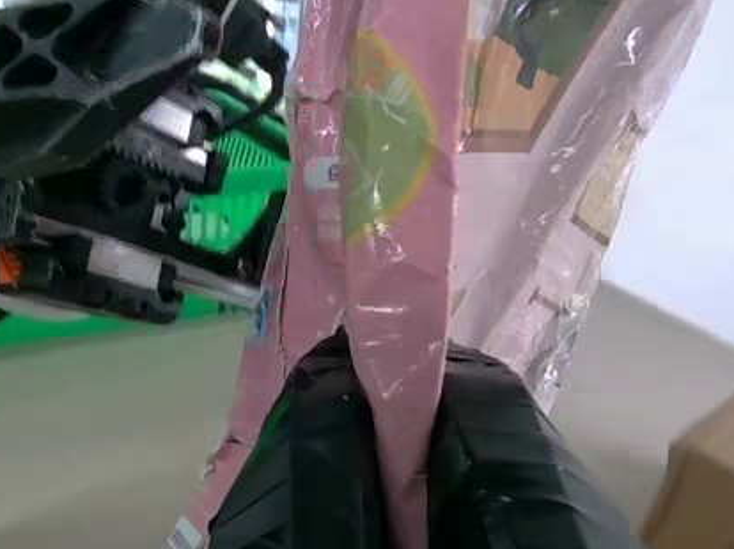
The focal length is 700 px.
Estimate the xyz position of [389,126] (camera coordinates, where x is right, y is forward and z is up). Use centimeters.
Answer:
(0.2, 6.8, 1.4)

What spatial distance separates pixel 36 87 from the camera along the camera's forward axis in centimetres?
10.4

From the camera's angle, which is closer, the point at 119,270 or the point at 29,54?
the point at 29,54

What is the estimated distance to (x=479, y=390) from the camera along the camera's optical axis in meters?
0.066

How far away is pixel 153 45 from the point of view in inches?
3.83

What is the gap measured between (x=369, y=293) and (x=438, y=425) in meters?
0.014

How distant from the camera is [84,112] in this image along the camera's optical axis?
0.330 feet

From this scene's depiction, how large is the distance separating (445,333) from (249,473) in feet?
0.070

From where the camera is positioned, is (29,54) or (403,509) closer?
(403,509)

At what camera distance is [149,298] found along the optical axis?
186 mm

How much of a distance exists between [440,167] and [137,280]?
135 millimetres

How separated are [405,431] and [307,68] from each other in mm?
67

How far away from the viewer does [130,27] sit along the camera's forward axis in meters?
0.100

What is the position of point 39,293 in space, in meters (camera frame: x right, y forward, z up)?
(-0.081, 0.167, -0.004)

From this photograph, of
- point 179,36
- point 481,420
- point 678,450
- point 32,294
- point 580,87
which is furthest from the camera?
point 678,450

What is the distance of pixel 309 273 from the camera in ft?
0.344

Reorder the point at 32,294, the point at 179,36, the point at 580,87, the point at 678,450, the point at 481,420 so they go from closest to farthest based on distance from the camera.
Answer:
the point at 481,420 → the point at 179,36 → the point at 580,87 → the point at 32,294 → the point at 678,450

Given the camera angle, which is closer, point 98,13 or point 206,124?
point 98,13

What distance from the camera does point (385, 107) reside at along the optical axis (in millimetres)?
69

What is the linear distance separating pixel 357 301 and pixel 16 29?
0.253ft

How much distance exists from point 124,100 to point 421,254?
0.193 feet

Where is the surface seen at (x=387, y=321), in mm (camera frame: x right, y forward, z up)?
(2, 65, -4)

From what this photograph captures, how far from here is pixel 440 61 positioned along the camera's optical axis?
0.069 meters
